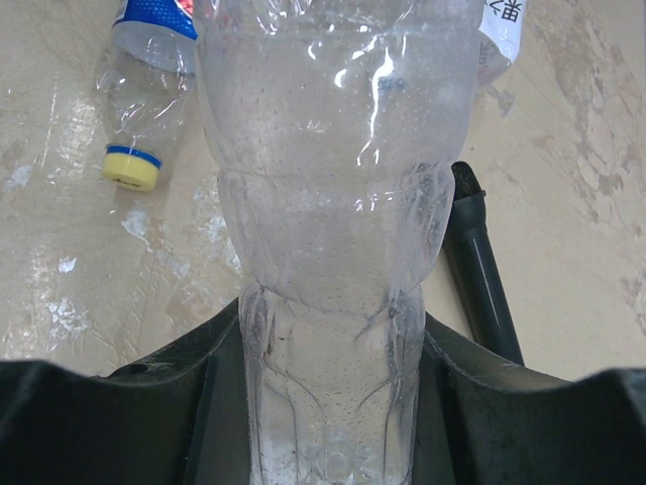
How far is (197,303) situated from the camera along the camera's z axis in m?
0.268

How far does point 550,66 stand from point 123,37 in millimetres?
437

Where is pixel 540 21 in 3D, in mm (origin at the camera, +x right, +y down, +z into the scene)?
(239, -259, 448)

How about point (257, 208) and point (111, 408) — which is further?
point (257, 208)

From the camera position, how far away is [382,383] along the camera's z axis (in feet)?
0.270

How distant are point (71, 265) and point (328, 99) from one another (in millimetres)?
241

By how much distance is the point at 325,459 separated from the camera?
0.290 feet

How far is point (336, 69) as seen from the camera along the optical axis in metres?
0.063

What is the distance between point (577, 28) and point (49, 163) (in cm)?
56.8

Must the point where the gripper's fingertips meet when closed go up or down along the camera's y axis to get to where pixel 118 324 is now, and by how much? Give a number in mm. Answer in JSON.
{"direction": "down", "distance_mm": 30}

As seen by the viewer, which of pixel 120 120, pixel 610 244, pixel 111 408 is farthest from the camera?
pixel 610 244

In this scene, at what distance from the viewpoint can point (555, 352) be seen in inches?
15.57

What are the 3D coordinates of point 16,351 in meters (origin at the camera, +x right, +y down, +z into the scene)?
(-0.181, 0.059, 0.226)

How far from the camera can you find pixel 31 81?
244mm

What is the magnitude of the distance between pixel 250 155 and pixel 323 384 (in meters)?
0.047

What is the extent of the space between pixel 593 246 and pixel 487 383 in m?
0.462

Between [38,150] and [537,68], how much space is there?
474 millimetres

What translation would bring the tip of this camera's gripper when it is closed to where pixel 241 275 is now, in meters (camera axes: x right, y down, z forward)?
(-0.062, 0.001, 0.133)

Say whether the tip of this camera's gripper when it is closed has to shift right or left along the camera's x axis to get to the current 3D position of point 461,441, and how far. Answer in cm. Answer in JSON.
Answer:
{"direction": "right", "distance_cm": 2.3}

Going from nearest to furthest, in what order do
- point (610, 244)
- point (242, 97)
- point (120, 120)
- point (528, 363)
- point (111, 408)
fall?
point (111, 408) → point (242, 97) → point (120, 120) → point (528, 363) → point (610, 244)

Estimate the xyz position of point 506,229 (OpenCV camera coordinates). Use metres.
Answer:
(0.172, -0.019, 0.388)

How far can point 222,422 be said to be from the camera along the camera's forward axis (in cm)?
8.2

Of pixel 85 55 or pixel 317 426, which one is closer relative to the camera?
pixel 317 426

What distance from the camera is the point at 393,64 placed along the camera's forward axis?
2.55 inches

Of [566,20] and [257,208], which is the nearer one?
[257,208]

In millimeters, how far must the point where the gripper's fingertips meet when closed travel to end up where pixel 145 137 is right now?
163

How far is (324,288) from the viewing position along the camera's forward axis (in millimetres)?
74
